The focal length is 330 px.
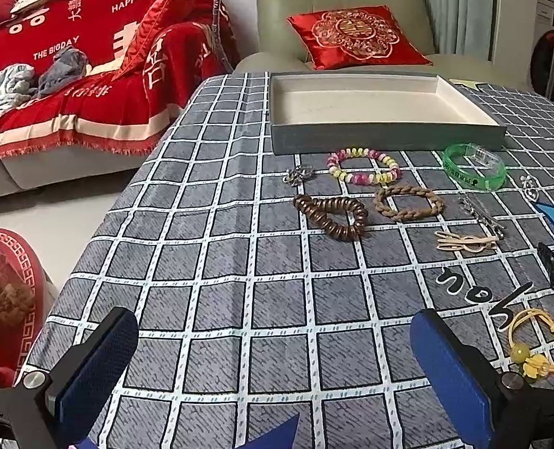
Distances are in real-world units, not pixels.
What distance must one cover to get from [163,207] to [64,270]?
0.97m

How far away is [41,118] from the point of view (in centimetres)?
95.3

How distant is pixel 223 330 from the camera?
0.635 feet

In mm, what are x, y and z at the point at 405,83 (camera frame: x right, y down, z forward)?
(215, -234, 482)

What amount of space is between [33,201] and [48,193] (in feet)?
0.30

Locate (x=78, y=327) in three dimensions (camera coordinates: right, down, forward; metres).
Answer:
(-0.137, 0.072, 0.189)

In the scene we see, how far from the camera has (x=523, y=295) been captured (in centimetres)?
18.5

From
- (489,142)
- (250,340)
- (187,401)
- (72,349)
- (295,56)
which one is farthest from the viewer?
(295,56)

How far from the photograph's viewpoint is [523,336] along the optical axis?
0.16m

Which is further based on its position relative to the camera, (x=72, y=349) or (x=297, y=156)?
(x=297, y=156)

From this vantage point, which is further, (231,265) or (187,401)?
(231,265)

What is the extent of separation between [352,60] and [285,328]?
0.97 m

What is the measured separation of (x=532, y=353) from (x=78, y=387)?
0.24 m

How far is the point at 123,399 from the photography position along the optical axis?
6.16 inches

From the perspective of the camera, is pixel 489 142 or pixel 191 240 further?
pixel 489 142

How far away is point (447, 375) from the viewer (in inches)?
3.06

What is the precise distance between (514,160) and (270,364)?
1.202ft

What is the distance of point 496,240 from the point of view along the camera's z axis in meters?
0.23

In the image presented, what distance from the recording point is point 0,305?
38.3 centimetres

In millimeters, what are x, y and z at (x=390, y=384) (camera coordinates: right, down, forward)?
(62, 88, 157)

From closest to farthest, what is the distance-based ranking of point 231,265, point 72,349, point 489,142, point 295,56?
point 72,349 → point 231,265 → point 489,142 → point 295,56

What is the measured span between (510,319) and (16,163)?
153.9 centimetres

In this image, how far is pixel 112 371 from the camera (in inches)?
3.30
